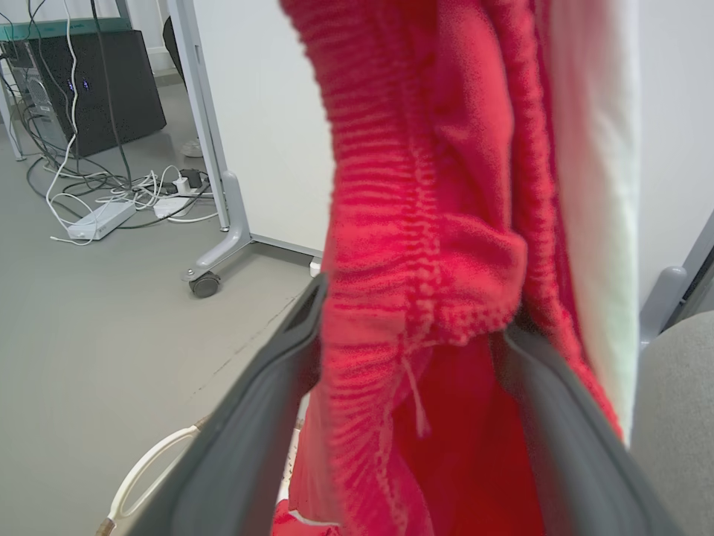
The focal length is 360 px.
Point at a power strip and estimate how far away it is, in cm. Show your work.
Position in the image: (100, 222)
Endpoints: (72, 239), (133, 202)
Apparent span = sqrt((133 - 72)**2 + (239 - 202)**2) = 71 px
Real span ~ 20.6 cm
Depth = focal length * real span / apparent span = 360 * 20.6 / 71 = 104.5 cm
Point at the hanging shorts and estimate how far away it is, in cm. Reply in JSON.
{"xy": [416, 149], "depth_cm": 8.2}
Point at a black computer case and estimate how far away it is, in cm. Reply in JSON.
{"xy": [100, 83], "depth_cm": 144.2}
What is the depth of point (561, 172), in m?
0.082
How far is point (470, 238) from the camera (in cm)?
8.0
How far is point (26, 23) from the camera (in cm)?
110.0
